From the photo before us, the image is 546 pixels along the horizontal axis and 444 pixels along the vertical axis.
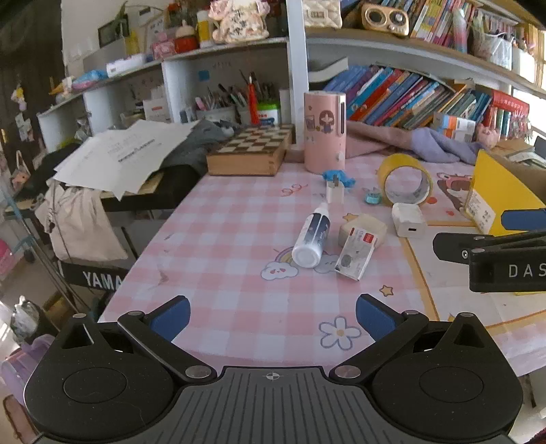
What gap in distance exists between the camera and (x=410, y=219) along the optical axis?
318 mm

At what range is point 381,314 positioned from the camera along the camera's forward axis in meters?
0.104

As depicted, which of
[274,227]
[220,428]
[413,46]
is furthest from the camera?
[413,46]

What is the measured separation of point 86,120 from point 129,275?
35.26 inches

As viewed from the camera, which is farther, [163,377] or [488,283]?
[488,283]

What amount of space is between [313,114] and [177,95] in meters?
0.551

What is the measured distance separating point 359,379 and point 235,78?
1.001 m

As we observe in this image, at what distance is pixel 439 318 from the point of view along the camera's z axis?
21.9cm

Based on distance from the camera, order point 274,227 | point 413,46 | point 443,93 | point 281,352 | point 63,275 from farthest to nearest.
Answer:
1. point 63,275
2. point 443,93
3. point 413,46
4. point 274,227
5. point 281,352

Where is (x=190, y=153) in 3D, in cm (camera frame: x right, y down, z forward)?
(-19.3, -18.8, 54.0)

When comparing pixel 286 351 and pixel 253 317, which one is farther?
pixel 253 317

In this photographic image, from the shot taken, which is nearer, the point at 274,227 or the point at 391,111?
the point at 274,227

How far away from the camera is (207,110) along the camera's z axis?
30.87 inches

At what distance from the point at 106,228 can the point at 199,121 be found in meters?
0.356

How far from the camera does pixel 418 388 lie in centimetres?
4.8

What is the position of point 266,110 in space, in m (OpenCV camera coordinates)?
(-0.023, -0.372, 0.693)

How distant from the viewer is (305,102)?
439 millimetres

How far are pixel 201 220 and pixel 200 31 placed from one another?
1.963 feet

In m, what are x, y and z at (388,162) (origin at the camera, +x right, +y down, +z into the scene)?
(0.182, -0.117, 0.367)

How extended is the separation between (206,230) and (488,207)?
1.450ft

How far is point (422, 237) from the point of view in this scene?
1.067ft

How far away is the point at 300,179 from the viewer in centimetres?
48.8

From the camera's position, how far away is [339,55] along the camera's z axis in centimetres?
71.3
